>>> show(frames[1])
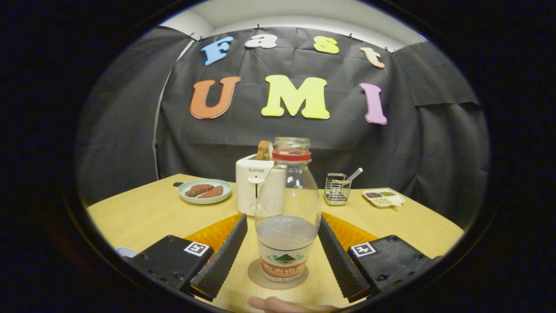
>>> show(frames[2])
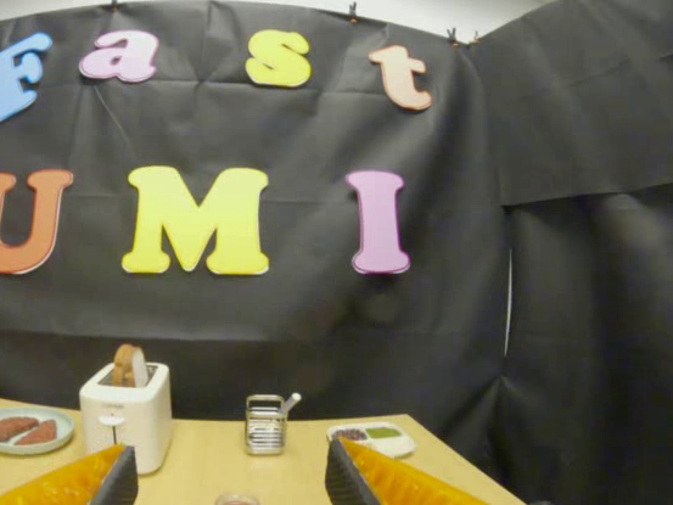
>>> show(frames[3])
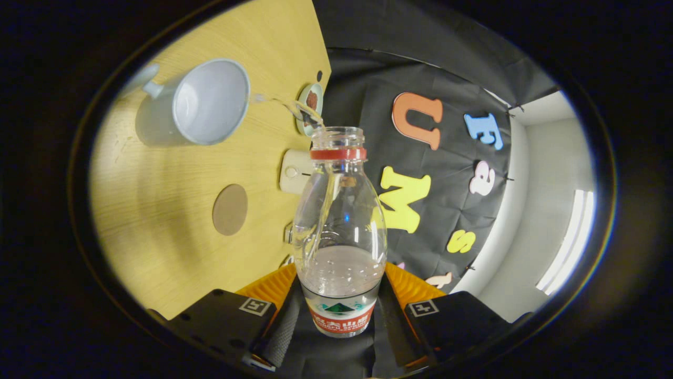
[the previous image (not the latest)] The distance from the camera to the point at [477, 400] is 1059 mm.
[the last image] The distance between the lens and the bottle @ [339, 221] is 87 mm.
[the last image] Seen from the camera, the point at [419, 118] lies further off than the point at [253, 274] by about 367 mm.
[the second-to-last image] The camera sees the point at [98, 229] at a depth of 825 mm.
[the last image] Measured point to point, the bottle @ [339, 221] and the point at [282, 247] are 552 mm apart.
